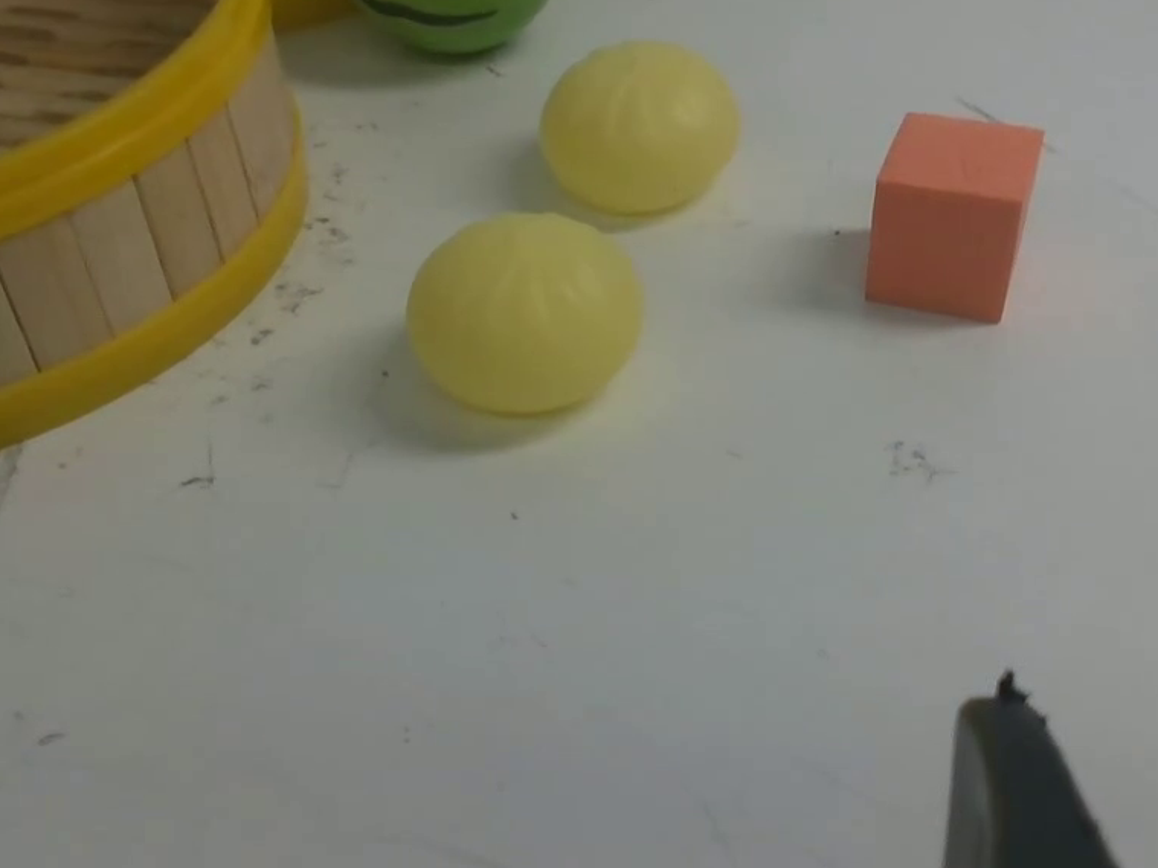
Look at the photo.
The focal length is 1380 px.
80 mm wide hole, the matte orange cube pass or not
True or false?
True.
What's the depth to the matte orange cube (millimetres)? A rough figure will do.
327
